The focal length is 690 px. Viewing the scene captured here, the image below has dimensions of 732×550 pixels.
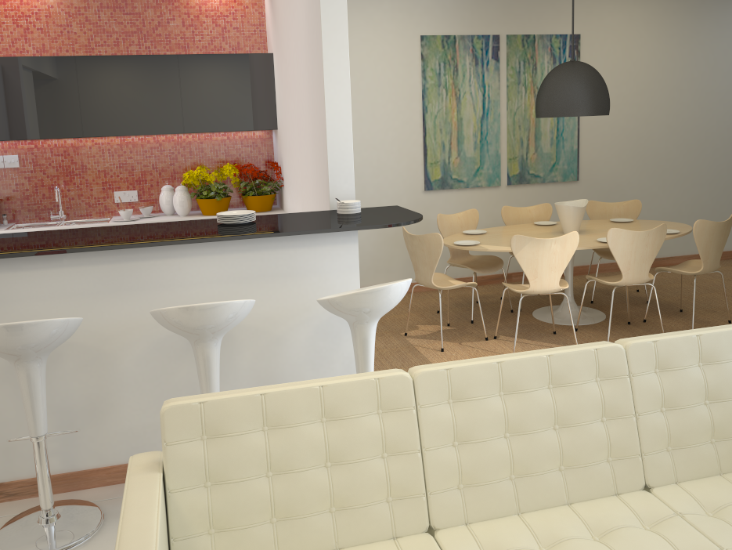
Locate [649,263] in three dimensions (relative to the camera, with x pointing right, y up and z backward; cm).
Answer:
(212, 9, -519)

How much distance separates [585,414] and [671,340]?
432 millimetres

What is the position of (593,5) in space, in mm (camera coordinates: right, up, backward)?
(2339, 2767, -6969)

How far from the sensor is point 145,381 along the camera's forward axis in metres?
3.45

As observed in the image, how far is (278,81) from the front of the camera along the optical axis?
578 cm

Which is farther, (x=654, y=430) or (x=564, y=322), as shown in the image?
(x=564, y=322)

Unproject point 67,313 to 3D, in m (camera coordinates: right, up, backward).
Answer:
(-1.41, -0.18, -3.29)

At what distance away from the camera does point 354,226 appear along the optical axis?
3.48 metres

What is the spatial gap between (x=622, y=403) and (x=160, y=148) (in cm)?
491

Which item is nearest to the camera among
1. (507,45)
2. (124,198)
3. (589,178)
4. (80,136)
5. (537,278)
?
(537,278)

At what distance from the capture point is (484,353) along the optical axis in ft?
17.0

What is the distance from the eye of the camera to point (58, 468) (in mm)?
3429

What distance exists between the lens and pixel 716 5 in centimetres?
733

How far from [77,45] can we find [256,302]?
3.68 meters

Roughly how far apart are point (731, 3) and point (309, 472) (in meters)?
7.56

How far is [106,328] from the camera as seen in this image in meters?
3.35

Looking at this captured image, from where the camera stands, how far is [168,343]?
3.44 m

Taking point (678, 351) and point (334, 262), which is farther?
point (334, 262)

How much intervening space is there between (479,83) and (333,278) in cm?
396

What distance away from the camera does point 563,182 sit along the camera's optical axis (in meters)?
7.28

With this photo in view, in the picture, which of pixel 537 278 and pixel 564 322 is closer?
pixel 537 278

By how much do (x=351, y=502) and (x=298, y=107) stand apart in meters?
3.36

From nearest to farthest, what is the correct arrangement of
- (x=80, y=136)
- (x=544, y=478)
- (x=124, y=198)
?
(x=544, y=478), (x=80, y=136), (x=124, y=198)
